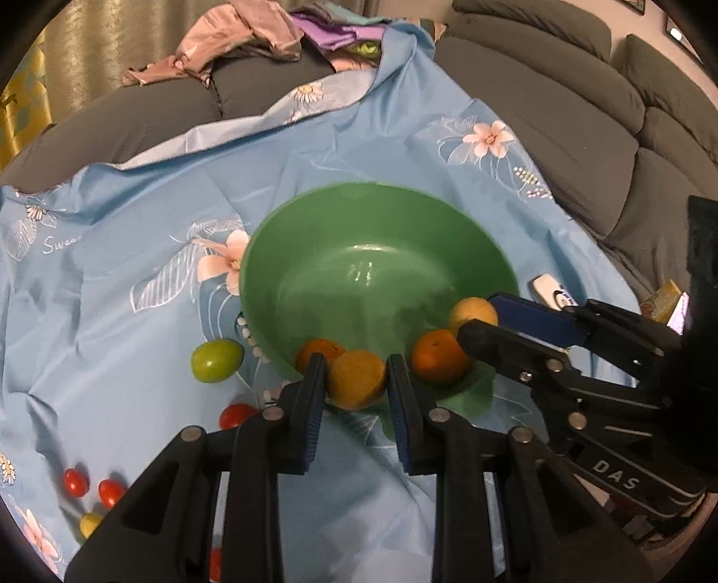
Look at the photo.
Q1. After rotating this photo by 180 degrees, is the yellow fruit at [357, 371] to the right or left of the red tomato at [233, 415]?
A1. left

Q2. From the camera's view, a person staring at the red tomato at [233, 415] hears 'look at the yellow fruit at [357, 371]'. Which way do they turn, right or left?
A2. right

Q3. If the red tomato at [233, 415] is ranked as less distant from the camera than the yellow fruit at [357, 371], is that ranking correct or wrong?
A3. wrong

